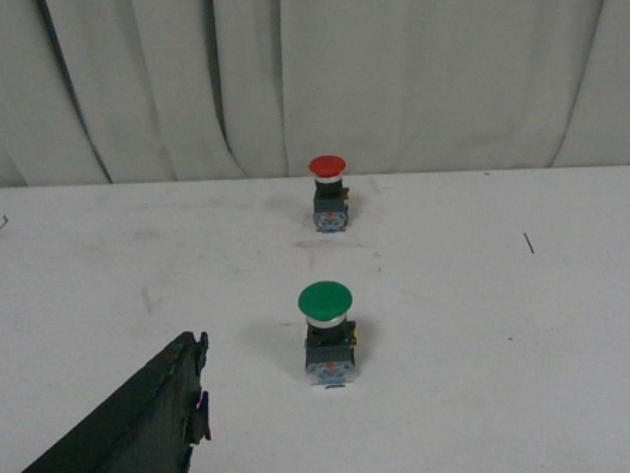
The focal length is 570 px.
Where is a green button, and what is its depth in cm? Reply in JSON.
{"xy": [326, 300], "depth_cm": 39.5}
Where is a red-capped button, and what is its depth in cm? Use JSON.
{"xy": [326, 166], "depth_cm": 57.6}
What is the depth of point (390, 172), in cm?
71.1
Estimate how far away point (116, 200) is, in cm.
68.2
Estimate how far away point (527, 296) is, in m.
0.510
